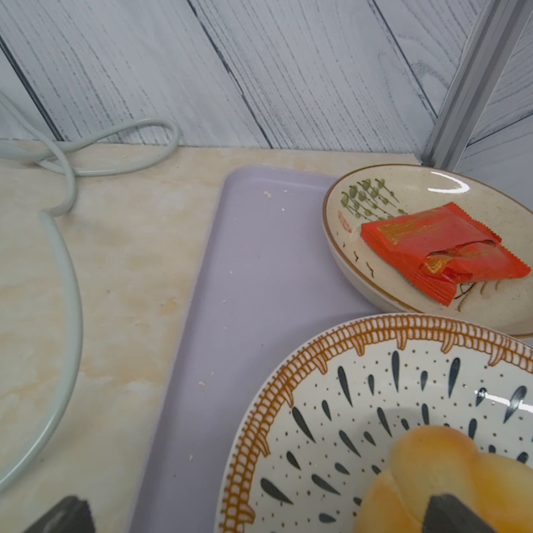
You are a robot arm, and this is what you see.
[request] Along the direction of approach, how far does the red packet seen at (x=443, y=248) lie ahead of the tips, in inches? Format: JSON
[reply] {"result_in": 6.7}
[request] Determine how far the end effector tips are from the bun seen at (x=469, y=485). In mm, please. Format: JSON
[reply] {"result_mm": 85}
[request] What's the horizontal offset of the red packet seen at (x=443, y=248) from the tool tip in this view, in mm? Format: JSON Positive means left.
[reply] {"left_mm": -125}
